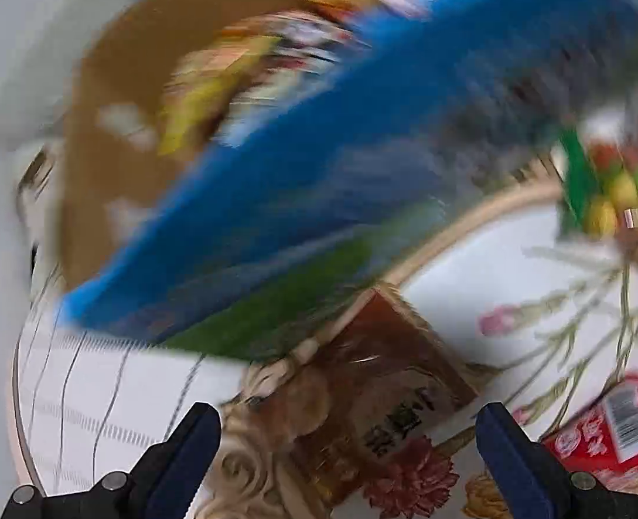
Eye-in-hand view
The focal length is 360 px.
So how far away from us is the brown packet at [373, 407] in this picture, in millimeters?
153

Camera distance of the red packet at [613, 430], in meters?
0.111

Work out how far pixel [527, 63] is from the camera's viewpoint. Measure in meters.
0.082

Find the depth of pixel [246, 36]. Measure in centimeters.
22.9

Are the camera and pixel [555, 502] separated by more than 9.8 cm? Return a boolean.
false

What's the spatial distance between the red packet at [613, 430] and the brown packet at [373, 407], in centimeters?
12.0

